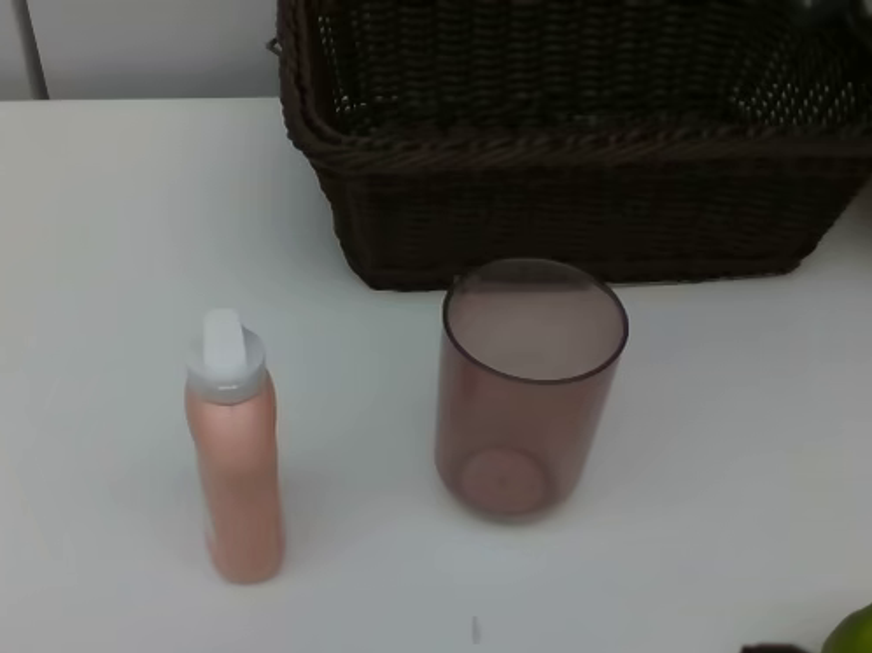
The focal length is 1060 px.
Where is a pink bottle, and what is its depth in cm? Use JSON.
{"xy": [237, 452], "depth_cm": 38.0}
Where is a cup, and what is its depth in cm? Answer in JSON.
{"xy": [529, 387], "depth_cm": 38.2}
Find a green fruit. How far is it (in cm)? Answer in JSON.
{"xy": [871, 639], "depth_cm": 36.5}
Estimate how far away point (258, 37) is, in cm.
66.1
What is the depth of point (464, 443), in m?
0.426
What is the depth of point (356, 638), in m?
0.424
